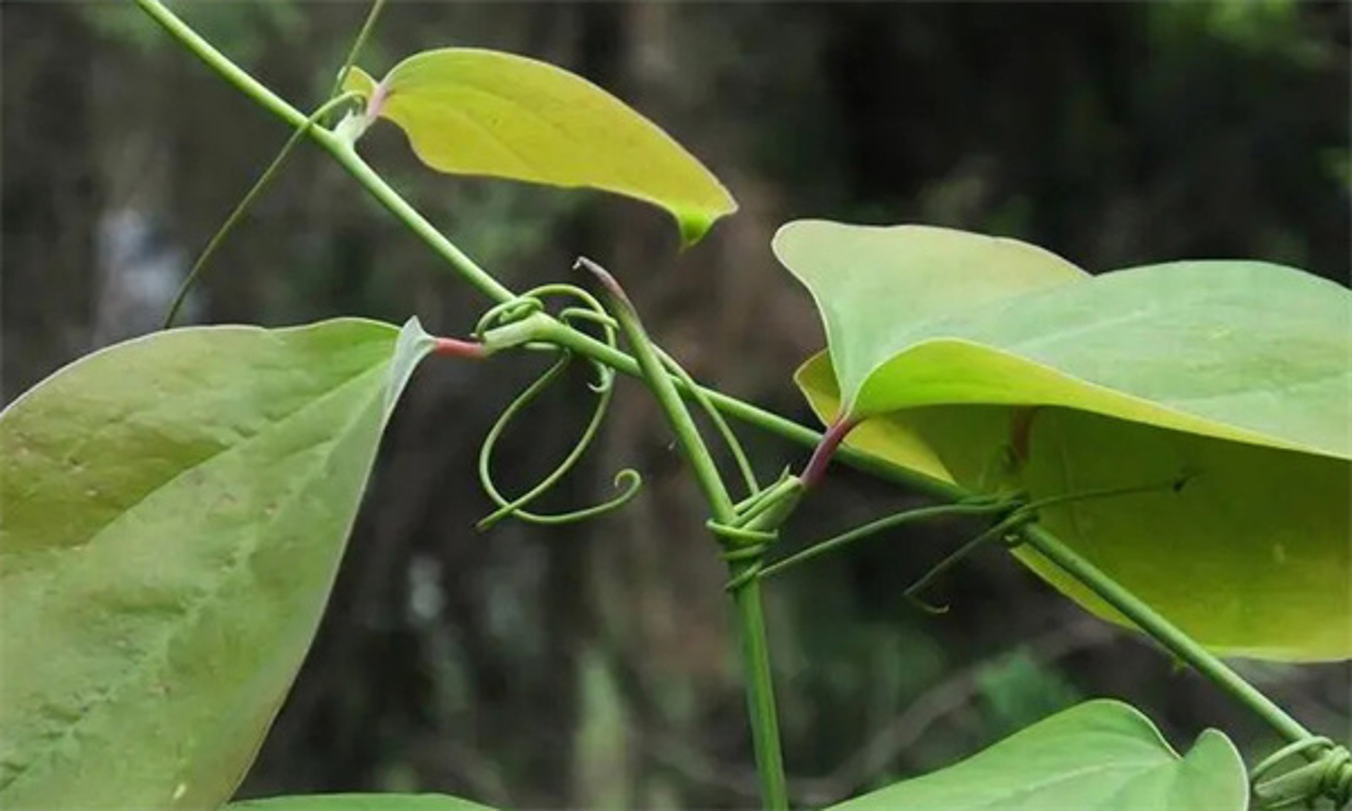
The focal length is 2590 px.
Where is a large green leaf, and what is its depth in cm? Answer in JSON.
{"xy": [1163, 535], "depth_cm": 38.1}
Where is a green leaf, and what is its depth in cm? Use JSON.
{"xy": [539, 129], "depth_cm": 36.8}
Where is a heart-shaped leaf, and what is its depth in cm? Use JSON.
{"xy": [1091, 341], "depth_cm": 34.0}
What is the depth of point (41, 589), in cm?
29.9
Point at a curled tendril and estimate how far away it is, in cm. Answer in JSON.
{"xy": [1017, 521], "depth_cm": 36.4}
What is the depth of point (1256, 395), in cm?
33.8
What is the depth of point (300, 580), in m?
0.297
